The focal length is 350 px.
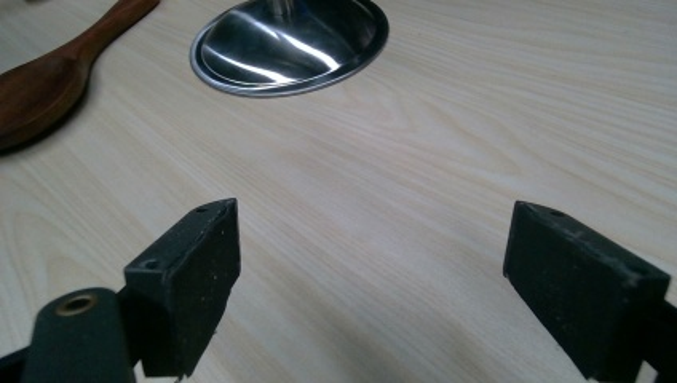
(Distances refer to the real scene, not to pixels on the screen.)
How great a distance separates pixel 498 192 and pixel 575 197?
3.3 centimetres

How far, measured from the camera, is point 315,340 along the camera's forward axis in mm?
128

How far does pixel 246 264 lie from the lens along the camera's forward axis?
150 mm

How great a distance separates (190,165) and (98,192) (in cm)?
5.0

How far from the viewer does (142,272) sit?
5.9 centimetres

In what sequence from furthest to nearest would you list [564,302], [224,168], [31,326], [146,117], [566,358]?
[146,117], [224,168], [31,326], [566,358], [564,302]

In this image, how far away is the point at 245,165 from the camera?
186 millimetres

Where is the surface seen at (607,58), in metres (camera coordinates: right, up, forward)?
(0.165, 0.082, 0.211)

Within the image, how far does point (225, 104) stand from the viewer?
0.22 meters

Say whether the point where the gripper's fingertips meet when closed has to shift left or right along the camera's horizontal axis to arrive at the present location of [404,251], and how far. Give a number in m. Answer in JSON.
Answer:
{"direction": "right", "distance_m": 0.019}

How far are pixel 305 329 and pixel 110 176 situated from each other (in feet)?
0.47

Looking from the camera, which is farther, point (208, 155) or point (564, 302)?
point (208, 155)

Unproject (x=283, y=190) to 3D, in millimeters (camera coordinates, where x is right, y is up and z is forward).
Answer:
(-27, 0, 172)

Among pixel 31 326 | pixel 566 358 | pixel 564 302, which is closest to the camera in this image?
pixel 564 302

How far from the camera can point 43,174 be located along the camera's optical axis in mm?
197

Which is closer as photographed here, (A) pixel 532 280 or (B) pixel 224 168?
(A) pixel 532 280

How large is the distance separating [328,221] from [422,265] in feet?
0.15

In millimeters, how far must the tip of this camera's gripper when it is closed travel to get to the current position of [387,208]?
50

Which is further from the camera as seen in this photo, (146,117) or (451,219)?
(146,117)

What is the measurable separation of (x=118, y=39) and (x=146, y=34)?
0.075ft

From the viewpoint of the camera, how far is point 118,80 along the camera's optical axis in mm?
248

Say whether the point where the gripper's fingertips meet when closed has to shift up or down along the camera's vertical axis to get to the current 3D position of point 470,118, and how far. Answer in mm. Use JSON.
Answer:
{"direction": "up", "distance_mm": 46}

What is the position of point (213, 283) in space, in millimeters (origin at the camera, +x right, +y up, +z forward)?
(-27, -20, 76)

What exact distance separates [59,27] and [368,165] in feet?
1.07

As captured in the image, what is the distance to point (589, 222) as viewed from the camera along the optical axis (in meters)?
0.15

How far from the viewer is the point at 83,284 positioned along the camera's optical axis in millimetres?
152

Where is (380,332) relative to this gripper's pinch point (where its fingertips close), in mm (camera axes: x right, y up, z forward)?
(7, -46, 15)
